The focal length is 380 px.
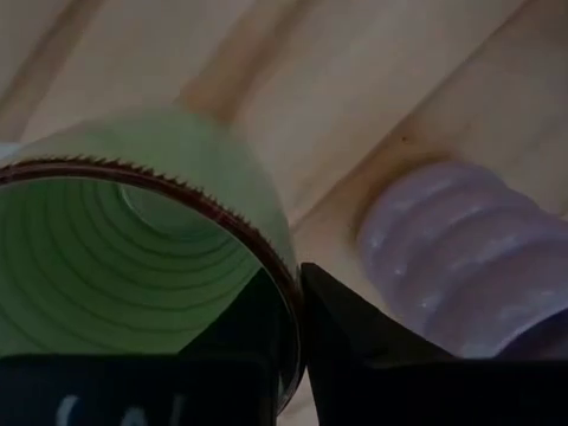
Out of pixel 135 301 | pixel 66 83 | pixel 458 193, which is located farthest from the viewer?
pixel 458 193

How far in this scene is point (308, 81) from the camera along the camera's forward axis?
18.0 centimetres

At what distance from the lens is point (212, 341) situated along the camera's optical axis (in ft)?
0.205

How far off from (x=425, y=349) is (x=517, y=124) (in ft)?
0.655

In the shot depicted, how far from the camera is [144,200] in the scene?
0.167 m

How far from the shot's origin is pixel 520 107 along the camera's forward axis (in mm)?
211

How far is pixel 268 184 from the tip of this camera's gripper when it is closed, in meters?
0.094

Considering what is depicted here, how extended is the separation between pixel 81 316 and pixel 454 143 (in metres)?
0.198

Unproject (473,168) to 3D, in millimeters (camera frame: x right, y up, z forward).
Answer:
(97, 23, 204)

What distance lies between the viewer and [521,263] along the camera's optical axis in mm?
140

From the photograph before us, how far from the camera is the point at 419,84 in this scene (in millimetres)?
193

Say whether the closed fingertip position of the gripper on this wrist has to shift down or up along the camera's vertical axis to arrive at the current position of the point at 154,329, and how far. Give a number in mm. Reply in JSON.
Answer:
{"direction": "down", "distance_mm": 20}

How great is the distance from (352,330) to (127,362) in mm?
43

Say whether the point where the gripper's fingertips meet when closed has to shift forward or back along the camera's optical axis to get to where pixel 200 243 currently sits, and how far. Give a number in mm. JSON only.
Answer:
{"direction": "forward", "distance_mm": 56}

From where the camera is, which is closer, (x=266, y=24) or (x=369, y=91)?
(x=266, y=24)

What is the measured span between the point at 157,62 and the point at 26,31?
0.051 metres

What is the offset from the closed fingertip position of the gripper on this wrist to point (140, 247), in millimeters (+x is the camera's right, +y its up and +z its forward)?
(-63, 5, 47)

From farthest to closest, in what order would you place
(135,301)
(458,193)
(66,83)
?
(458,193) > (66,83) > (135,301)

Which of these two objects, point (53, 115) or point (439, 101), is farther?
point (439, 101)

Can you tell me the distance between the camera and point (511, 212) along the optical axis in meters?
0.164

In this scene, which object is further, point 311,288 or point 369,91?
point 369,91

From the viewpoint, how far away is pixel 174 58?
16.3cm

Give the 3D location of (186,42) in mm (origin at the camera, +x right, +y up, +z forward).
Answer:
(-42, 73, 160)

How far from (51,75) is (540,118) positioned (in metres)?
0.246

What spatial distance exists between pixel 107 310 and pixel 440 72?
0.182m

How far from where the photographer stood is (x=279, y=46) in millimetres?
170

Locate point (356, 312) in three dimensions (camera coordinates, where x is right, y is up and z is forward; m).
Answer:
(0.014, -0.019, 0.074)
